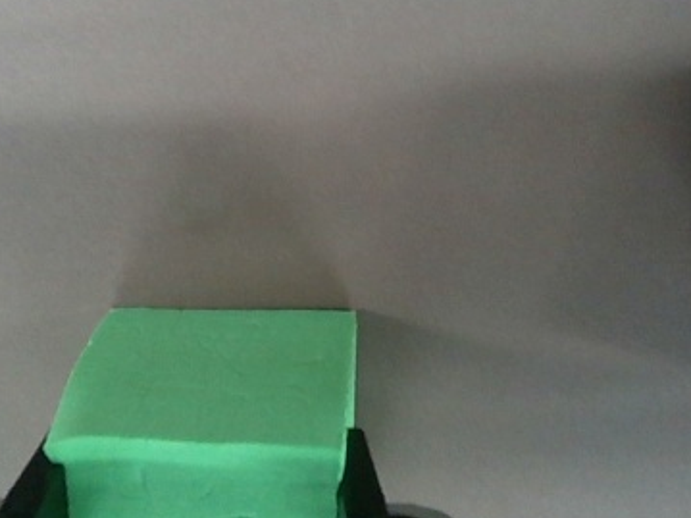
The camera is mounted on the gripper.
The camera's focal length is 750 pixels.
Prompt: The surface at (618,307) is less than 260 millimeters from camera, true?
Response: yes

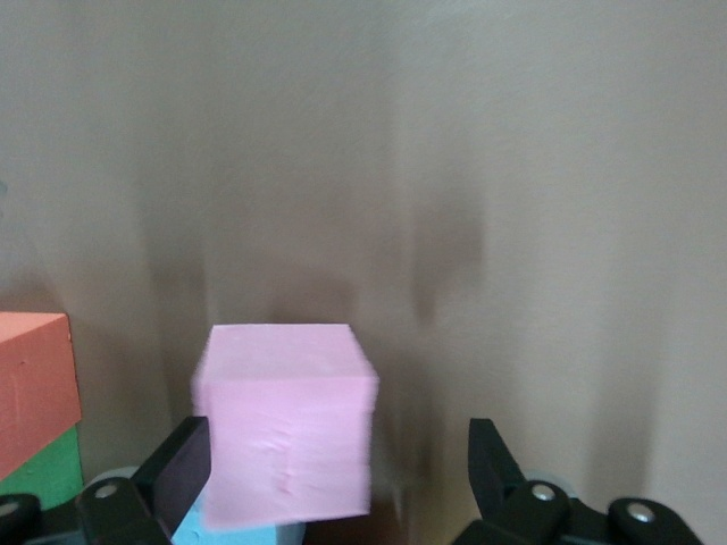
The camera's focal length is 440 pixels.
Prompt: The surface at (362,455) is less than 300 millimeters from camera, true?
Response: yes

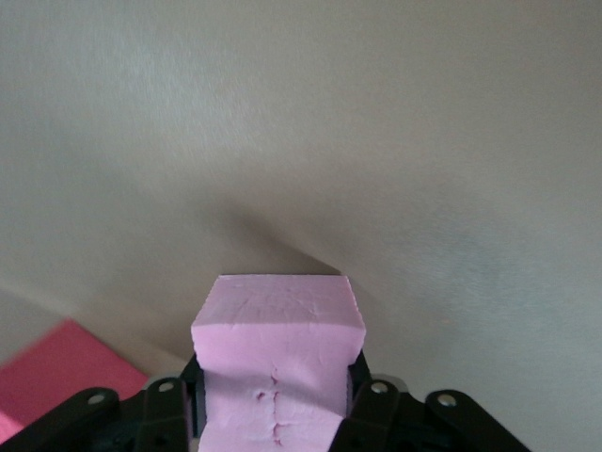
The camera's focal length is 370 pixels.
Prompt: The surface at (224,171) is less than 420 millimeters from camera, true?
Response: yes

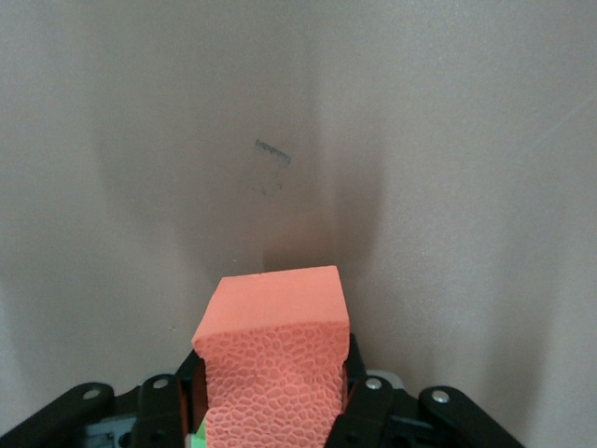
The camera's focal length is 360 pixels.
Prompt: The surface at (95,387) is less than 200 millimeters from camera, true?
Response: yes

